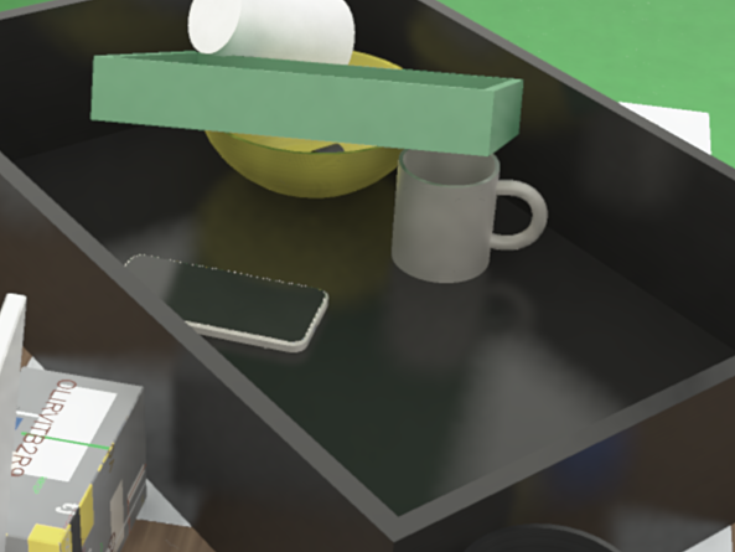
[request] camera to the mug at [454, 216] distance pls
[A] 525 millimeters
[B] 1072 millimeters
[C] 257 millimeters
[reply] [B] 1072 millimeters
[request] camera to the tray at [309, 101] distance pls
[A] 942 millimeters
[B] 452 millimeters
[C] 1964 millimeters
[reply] [A] 942 millimeters
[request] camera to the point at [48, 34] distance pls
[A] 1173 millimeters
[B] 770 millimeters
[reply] [A] 1173 millimeters
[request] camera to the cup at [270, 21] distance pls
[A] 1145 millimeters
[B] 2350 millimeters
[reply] [A] 1145 millimeters
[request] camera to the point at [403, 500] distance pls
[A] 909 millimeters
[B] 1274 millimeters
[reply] [A] 909 millimeters
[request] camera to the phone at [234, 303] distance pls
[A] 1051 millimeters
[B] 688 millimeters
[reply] [A] 1051 millimeters
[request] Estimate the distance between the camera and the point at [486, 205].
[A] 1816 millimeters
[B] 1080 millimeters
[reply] [B] 1080 millimeters
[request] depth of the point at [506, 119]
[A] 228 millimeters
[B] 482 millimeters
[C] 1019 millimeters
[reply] [C] 1019 millimeters
